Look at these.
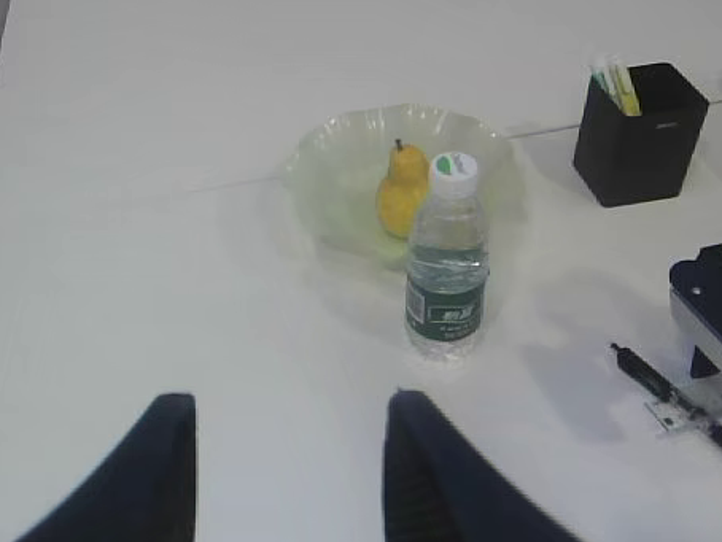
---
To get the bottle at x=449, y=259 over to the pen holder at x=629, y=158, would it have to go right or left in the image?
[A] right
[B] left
[A] right
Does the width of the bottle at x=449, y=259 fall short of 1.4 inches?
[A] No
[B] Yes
[A] No
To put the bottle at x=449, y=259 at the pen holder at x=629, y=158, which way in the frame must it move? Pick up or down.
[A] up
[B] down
[A] up
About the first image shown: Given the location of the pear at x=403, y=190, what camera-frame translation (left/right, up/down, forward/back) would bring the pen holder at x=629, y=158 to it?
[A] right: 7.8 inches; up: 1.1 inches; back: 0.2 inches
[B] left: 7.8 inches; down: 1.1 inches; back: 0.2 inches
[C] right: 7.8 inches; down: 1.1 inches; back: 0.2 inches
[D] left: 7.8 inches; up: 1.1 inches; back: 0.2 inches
[B] left: 7.8 inches; down: 1.1 inches; back: 0.2 inches
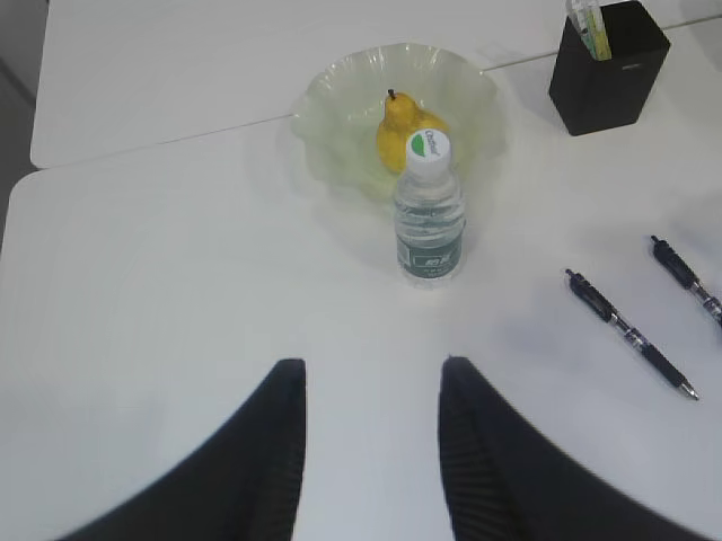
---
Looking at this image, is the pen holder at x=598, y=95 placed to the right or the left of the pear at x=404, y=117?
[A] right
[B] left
[A] right
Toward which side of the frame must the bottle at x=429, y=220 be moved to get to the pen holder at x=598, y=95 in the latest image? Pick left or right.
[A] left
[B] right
[B] right
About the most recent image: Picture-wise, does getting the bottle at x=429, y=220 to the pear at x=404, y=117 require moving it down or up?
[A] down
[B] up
[B] up
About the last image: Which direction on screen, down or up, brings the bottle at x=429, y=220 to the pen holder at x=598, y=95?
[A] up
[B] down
[A] up
